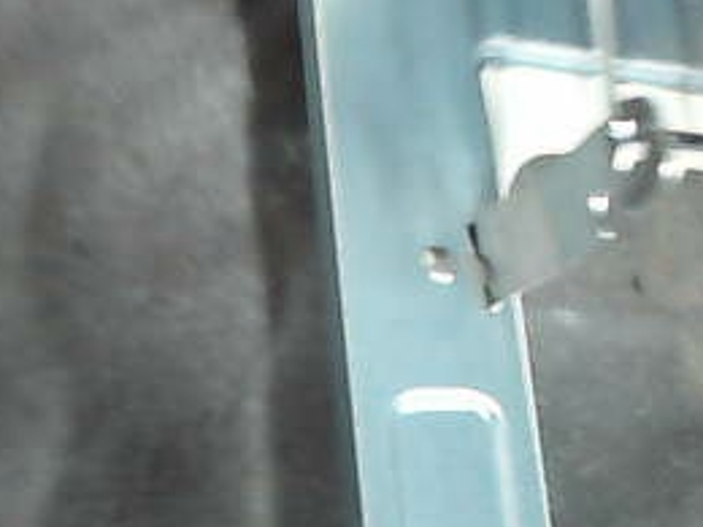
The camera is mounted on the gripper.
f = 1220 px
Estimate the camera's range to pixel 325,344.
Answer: 220 millimetres
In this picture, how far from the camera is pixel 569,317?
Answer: 248 millimetres
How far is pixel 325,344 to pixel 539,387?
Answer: 47 millimetres
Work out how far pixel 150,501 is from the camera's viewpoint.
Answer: 197 millimetres
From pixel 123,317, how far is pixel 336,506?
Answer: 49 millimetres
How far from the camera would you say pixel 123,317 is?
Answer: 205 millimetres
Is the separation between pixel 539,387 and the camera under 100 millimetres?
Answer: No
